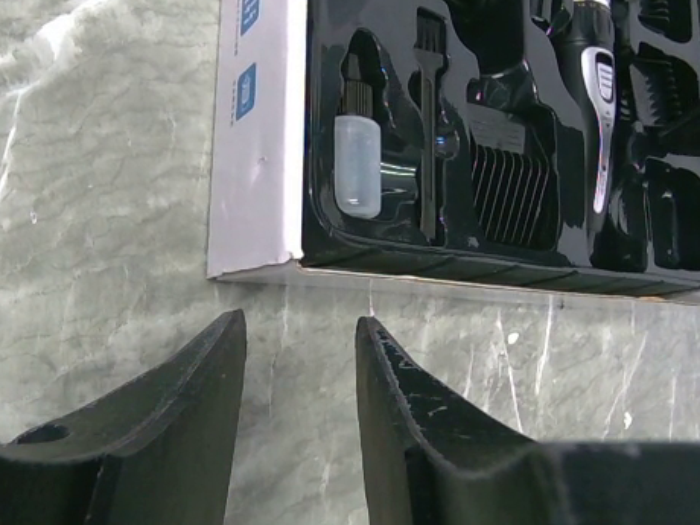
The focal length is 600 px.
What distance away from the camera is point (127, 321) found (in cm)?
19.3

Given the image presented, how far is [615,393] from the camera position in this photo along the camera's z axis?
1.127 ft

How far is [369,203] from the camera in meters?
0.189

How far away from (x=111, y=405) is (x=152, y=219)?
0.124m

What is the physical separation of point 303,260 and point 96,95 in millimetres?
94

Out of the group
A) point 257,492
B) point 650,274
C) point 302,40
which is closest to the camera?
point 302,40

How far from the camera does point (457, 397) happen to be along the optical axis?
0.308 ft

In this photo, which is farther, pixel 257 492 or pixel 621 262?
pixel 621 262

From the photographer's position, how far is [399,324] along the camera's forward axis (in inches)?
10.16

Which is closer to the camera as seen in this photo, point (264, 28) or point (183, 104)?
point (264, 28)

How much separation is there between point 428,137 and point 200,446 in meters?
0.141

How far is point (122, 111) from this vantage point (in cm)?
19.8

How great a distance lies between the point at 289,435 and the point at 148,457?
16.0 centimetres

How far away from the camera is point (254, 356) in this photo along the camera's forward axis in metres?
0.218

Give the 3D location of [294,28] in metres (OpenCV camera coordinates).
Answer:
(-0.016, -0.067, 0.170)

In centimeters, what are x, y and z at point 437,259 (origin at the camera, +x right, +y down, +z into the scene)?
(2.8, -0.1, 19.5)

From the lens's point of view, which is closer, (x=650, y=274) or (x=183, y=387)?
(x=183, y=387)

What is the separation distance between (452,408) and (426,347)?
0.179 m

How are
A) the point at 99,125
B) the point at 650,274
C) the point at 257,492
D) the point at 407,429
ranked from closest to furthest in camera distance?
the point at 407,429 → the point at 99,125 → the point at 257,492 → the point at 650,274

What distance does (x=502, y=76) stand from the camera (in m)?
0.244

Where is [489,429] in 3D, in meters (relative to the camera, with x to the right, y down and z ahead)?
(0.019, 0.022, 0.081)

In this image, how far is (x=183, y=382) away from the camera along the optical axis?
3.79 inches

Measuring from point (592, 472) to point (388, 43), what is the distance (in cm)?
18.5
